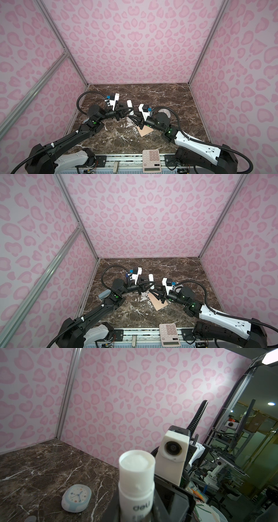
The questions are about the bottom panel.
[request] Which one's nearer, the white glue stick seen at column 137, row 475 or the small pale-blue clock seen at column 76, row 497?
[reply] the white glue stick
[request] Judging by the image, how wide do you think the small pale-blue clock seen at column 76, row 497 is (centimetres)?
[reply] 10 centimetres
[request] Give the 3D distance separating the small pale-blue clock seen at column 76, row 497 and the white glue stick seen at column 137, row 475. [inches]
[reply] 18 inches
